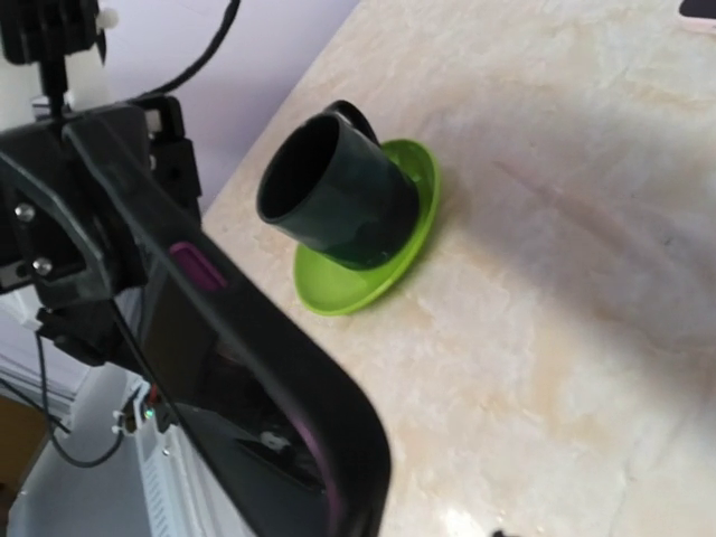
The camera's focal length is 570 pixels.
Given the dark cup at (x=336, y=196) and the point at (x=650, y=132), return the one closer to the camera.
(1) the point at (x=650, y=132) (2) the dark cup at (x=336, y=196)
1
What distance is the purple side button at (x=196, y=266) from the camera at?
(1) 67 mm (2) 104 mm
2
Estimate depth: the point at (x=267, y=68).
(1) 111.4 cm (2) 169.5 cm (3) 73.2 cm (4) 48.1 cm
3
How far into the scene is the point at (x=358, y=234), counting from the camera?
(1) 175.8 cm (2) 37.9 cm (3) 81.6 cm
2
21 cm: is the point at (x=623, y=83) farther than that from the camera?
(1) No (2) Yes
2
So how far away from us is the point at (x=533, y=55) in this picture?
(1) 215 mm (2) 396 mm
2
